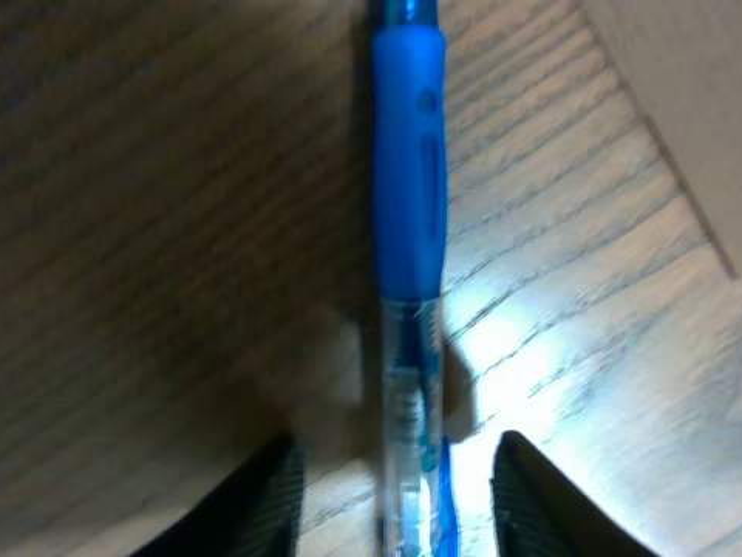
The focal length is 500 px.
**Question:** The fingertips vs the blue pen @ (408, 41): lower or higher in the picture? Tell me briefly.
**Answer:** In the picture, the fingertips appear lower than the blue pen @ (408, 41).

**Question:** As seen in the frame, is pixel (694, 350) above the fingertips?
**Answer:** Yes.

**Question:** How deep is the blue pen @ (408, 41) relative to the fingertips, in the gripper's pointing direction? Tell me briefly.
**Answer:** Looking down the gripper's axis, the fingertips are behind the blue pen @ (408, 41) by 0.3 in.

